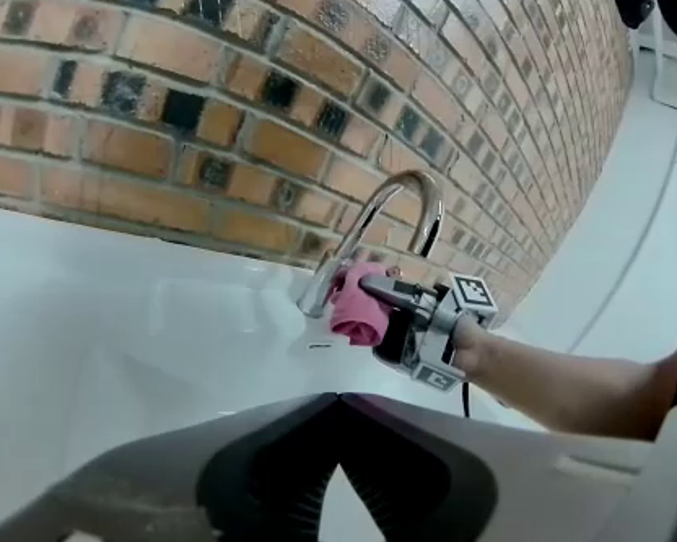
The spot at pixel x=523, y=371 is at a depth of 23.5 centimetres.
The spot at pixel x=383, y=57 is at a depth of 27.4 centimetres.
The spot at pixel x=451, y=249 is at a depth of 58.4 centimetres.
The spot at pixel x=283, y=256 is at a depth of 39.4 centimetres.
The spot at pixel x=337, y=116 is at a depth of 30.4 centimetres.
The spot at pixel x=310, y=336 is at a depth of 36.2 centimetres.
